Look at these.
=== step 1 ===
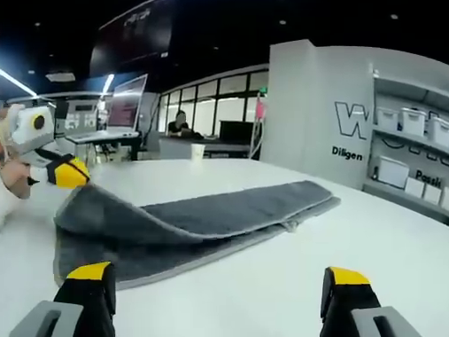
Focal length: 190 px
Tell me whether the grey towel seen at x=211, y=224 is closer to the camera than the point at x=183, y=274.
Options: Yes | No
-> No
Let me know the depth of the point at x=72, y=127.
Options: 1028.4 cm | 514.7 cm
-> 514.7 cm
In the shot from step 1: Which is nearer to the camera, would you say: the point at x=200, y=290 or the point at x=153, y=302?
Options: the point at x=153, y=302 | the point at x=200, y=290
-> the point at x=153, y=302
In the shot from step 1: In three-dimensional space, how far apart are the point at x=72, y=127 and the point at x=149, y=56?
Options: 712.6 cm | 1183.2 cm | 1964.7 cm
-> 712.6 cm
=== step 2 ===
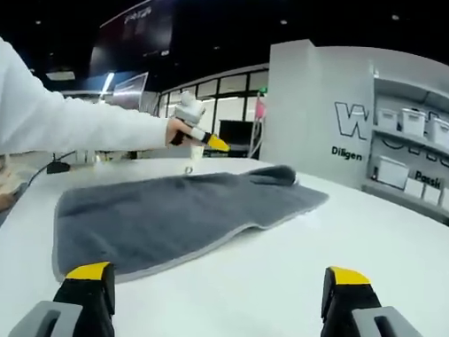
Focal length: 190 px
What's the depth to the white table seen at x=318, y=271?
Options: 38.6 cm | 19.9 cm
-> 19.9 cm
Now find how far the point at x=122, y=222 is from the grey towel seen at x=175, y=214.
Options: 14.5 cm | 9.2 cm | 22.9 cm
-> 9.2 cm
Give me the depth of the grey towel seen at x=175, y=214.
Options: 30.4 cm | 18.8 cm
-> 30.4 cm
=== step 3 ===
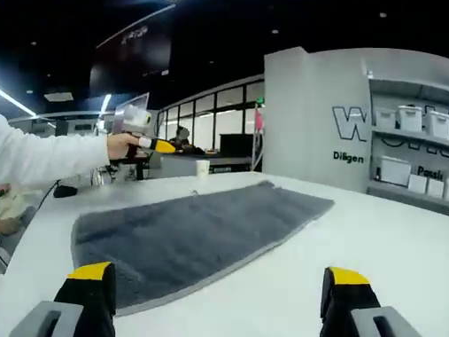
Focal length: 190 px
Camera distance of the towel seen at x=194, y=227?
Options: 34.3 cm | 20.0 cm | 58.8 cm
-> 34.3 cm
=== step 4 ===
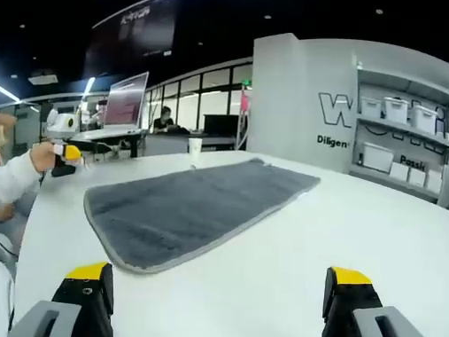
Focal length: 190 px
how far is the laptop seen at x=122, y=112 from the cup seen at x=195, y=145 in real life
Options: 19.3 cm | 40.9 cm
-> 40.9 cm
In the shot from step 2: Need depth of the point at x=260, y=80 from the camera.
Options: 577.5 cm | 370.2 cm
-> 370.2 cm
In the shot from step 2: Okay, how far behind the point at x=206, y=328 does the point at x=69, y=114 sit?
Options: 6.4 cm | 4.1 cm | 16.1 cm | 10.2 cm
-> 16.1 cm
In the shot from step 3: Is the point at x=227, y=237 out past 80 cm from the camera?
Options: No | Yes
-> No
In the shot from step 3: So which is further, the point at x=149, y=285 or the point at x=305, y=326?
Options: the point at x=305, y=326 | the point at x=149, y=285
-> the point at x=149, y=285
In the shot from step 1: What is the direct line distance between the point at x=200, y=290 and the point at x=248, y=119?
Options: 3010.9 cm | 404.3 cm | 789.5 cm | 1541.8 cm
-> 404.3 cm
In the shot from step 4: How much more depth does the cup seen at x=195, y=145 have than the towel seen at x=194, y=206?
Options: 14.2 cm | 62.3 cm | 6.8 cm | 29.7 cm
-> 62.3 cm
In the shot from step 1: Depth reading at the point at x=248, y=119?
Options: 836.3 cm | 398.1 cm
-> 398.1 cm
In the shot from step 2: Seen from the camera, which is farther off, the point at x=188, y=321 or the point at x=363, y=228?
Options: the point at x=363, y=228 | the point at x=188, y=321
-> the point at x=363, y=228
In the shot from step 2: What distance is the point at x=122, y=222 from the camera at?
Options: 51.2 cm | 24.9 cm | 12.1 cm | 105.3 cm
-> 24.9 cm
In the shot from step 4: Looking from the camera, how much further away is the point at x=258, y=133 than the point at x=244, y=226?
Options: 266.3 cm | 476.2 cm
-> 266.3 cm
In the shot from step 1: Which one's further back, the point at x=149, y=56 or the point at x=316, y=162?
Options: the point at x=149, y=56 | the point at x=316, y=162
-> the point at x=316, y=162
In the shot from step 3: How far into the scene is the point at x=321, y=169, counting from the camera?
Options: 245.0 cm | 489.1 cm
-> 245.0 cm
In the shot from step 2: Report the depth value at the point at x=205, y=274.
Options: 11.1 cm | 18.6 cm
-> 18.6 cm
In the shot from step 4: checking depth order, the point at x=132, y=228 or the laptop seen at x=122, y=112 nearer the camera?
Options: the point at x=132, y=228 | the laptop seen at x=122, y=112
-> the point at x=132, y=228
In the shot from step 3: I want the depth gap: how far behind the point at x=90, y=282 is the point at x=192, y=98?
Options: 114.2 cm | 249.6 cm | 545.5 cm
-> 545.5 cm
